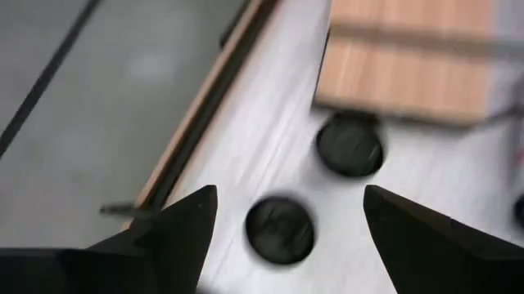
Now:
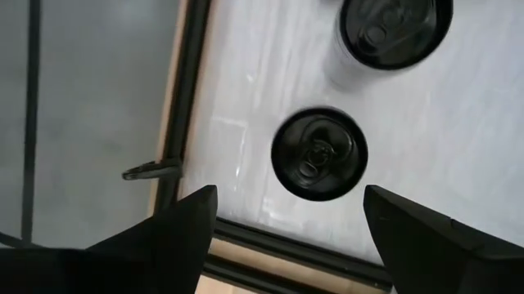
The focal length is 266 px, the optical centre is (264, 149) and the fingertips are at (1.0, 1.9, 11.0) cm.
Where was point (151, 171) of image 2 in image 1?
[129, 212]
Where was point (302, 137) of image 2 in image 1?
[271, 214]
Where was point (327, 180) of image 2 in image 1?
[283, 250]
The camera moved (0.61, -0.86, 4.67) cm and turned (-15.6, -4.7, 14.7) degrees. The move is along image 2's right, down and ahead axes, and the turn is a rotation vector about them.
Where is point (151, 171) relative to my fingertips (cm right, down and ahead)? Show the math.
Same point in image 1: (129, 212)
Lens distortion: small
Corrected for the turn = (129, 212) rotated by (15.6, 4.7, -14.7) degrees = (170, 165)
Parallax in x = 170 − 151 = 19 px
Pixels from centre = 170 − 264 = -94 px
Depth = (focal length × move right − pixels from centre × move ahead) / parallax = (266 × 0.61 − (-94) × 4.67) / 19 = (162.26 − (-438.98)) / 19 = 601.24 / 19 = 31.6 cm
Right of the camera = (x − centre x) × depth / focal length = (151 − 264) × 31.6 / 266 = -13.4 cm
Down from the camera = (y − centre y) × depth / focal length = (171 − 149) × 31.6 / 266 = 2.6 cm
From the fingertips = (right, down, depth) − fingertips = (-13.4, 2.6, 31.6) − (1.0, 1.9, 11.0) = (-14.4, 0.7, 20.6) cm
Between the fingers? no
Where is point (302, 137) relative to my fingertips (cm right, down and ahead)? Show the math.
Same point in image 1: (271, 214)
Lens distortion: small
Corrected for the turn = (271, 214) rotated by (15.6, 4.7, -14.7) degrees = (299, 135)
Parallax in x = 299 − 302 = -3 px, too small to triangulate
Depth ≈ 15.8 cm
Right of the camera = (x − centre x) × depth / focal length = (302 − 264) × 15.8 / 266 = 2.3 cm
Down from the camera = (y − centre y) × depth / focal length = (137 − 149) × 15.8 / 266 = -0.7 cm
From the fingertips = (right, down, depth) − fingertips = (2.3, -0.7, 15.8) − (1.0, 1.9, 11.0) = (1.3, -2.6, 4.8) cm
Between the fingers? no
